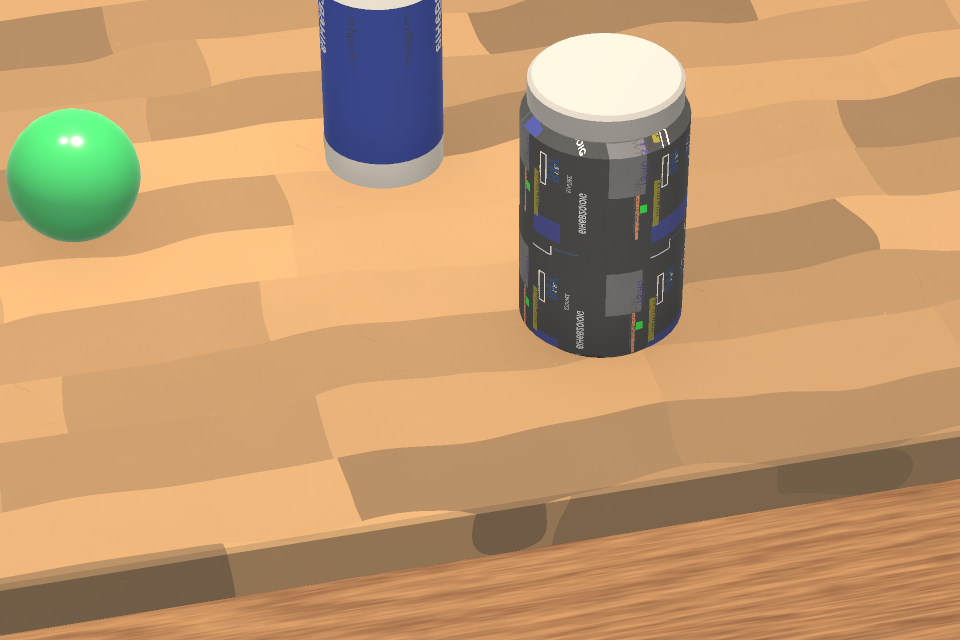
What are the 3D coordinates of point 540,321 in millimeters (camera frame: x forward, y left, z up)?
(1363, -28, -1)

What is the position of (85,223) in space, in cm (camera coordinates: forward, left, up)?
(141.0, 19.2, 4.7)

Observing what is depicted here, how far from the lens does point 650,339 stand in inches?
53.64

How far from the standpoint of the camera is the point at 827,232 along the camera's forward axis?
56.91 inches

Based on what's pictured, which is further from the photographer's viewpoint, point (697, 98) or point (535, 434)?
point (697, 98)

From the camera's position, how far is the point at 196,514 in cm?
128.2

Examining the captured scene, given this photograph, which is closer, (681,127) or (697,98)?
(681,127)

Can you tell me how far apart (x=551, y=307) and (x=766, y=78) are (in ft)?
0.87

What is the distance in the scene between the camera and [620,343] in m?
1.36

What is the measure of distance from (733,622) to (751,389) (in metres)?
1.21

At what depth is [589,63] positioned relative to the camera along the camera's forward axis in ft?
4.32

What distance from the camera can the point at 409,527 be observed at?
4.199ft

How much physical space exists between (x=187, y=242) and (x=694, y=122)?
27.8 centimetres

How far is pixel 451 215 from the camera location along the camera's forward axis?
1458 mm

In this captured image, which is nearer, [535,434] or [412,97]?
[535,434]

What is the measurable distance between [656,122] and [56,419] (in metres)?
0.31

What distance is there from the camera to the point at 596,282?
1.33m
